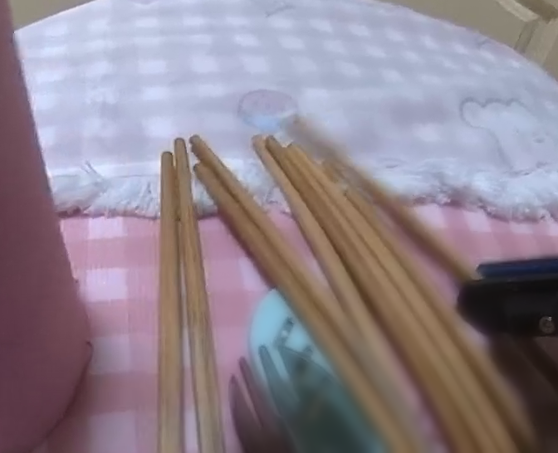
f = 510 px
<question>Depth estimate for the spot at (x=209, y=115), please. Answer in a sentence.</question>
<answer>It's 0.21 m away.</answer>
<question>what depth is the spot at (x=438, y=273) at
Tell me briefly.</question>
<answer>Close to 0.18 m.</answer>
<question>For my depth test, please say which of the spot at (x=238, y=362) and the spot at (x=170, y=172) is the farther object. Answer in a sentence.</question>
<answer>The spot at (x=170, y=172) lies farther out.</answer>
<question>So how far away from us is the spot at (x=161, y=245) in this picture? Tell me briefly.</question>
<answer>Approximately 0.16 m.</answer>
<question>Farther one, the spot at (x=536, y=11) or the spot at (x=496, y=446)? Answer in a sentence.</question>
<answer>The farther one is the spot at (x=536, y=11).</answer>
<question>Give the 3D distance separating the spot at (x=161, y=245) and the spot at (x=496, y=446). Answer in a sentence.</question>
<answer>It's about 0.12 m.</answer>
